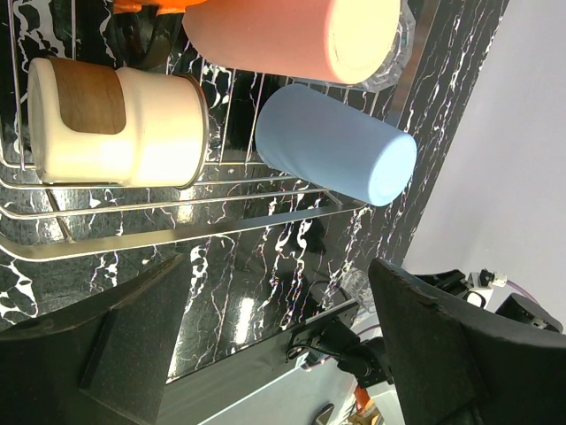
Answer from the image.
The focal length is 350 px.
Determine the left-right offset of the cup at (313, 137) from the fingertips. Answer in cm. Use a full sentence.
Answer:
In the left-right direction, the cup at (313, 137) is displaced from the claw by 2.5 centimeters right.
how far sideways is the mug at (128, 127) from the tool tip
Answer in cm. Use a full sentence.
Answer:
Measured sideways from the fingers, the position of the mug at (128, 127) is 8.2 centimeters left.
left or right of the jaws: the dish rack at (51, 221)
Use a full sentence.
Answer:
To line up with the dish rack at (51, 221), the gripper must shift left.
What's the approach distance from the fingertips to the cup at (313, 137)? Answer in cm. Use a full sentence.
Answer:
Along where the gripper points, the separation between its tips and the cup at (313, 137) is 15.1 centimeters.
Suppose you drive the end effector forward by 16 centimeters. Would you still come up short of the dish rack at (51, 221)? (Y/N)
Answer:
N
